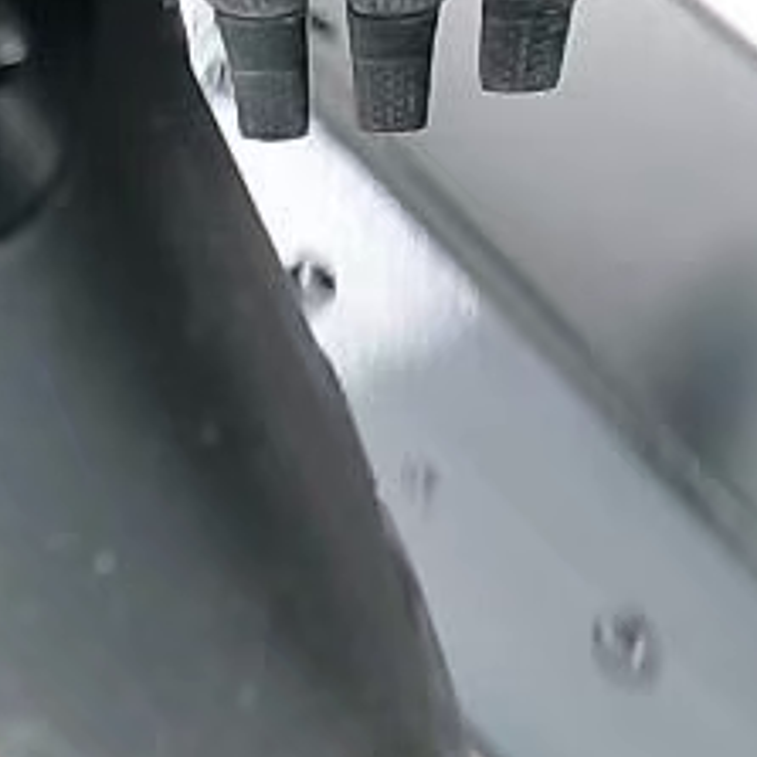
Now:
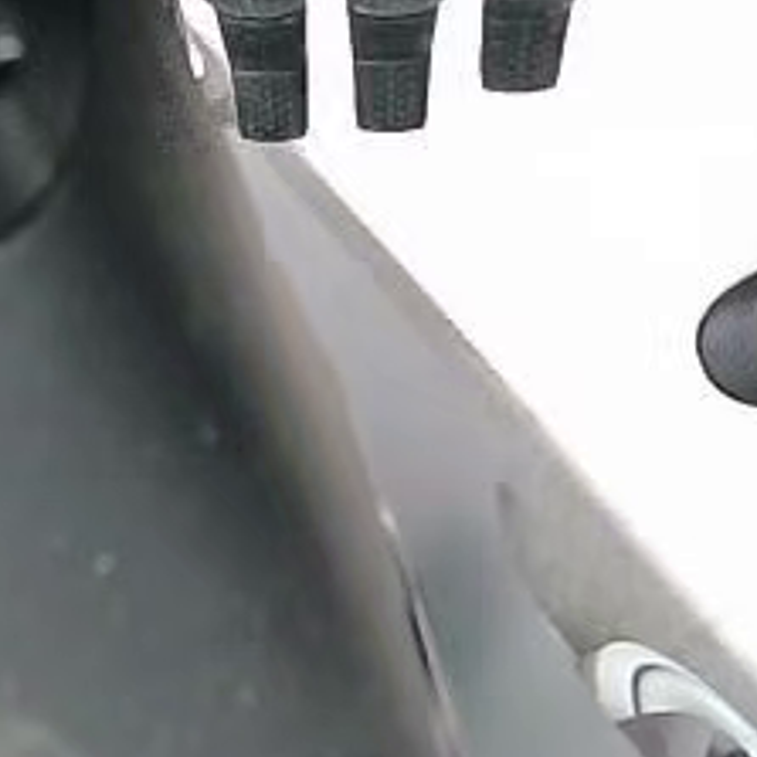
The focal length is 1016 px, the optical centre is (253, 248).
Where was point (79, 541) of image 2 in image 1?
on the gripper
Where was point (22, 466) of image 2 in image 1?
on the gripper
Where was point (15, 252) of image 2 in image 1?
on the gripper
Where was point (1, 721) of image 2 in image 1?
on the gripper
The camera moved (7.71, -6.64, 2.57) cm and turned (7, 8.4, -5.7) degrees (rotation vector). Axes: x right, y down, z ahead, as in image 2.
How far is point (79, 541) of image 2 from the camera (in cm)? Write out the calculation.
Match in image 1: it moves with the camera, so can't triangulate
Estimated depth ≈ 6.6 cm
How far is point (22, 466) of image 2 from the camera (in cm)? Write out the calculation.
Match in image 1: it moves with the camera, so can't triangulate
Estimated depth ≈ 6.2 cm
